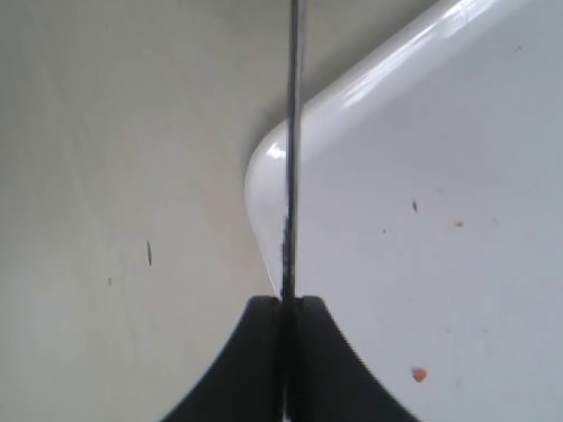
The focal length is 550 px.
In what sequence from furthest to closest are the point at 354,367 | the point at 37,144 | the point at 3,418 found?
the point at 37,144, the point at 3,418, the point at 354,367

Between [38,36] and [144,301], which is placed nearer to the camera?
[144,301]

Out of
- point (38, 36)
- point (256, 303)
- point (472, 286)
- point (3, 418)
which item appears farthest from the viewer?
point (38, 36)

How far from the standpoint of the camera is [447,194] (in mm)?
212

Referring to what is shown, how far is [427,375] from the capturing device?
0.204 m

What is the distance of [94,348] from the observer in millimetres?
311

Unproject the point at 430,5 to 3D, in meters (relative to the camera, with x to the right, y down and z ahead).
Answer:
(0.064, -0.088, 0.234)

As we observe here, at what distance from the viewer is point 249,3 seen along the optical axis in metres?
0.297

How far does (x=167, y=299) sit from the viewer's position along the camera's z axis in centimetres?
28.7

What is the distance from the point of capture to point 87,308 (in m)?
0.321

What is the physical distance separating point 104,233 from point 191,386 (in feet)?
0.362

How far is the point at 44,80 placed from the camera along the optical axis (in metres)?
0.400

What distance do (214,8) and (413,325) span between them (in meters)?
0.208

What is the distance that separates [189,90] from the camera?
1.016ft

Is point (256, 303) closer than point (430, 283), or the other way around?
point (256, 303)

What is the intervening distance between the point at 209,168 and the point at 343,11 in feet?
0.337

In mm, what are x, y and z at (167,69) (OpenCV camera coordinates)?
(-68, -84, 325)

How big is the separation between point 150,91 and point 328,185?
5.70 inches

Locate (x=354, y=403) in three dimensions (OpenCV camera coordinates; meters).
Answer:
(0.010, 0.027, 0.078)

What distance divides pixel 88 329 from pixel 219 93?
0.493ft

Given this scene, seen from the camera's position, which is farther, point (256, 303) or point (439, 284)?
point (439, 284)

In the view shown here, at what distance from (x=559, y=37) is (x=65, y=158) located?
0.966 feet

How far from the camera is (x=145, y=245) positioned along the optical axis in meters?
0.304
